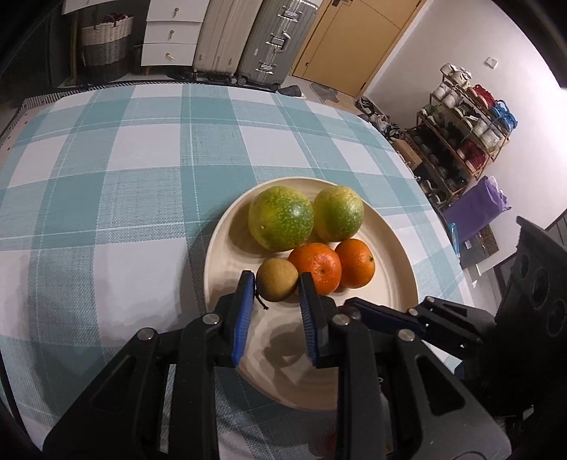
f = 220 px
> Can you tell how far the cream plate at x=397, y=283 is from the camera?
about 207 millimeters
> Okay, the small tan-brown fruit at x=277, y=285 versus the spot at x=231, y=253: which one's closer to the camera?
the small tan-brown fruit at x=277, y=285
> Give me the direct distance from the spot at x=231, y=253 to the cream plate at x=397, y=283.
about 178 millimeters
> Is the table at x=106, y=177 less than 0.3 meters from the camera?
yes
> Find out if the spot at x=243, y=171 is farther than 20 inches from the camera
no
